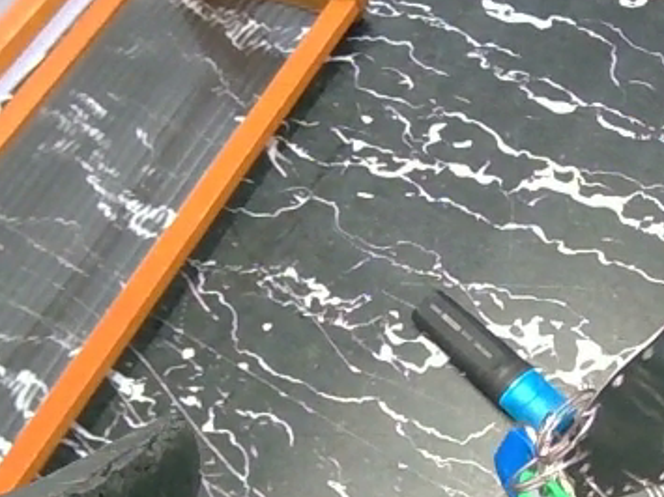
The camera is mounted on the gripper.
Who's farther from the camera here, the surface at (199, 178) or the surface at (279, 402)?
Answer:
surface at (199, 178)
Need the closer of the surface at (245, 268) and the surface at (303, 30) to the camera.
Answer:
surface at (245, 268)
Based on this photo, what's the distance between the surface at (86, 445) and the surface at (199, 178) (m)? Just the number.
Answer:
0.179
How long would a straight line from the surface at (653, 53) to the surface at (245, 268) be (m)? Just the number.
Answer:
0.291
What's the 3D distance the surface at (279, 402) to the surface at (303, 30) (m)? Just the number.
Answer:
0.269
distance from camera to the surface at (653, 53) (m)? Just the number.
Answer:
0.508
